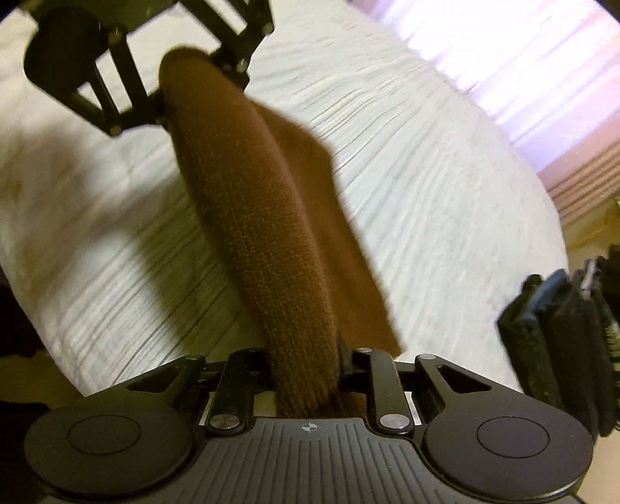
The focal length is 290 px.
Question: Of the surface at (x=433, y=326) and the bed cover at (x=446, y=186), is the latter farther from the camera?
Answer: Yes

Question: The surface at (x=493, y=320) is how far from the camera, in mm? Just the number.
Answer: 382

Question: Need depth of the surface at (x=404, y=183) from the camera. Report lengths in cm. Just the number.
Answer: 39.7

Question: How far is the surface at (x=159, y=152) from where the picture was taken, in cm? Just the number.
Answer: 23.4

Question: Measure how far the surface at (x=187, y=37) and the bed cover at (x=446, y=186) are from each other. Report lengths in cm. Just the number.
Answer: 51.9

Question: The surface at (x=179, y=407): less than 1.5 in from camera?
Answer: No

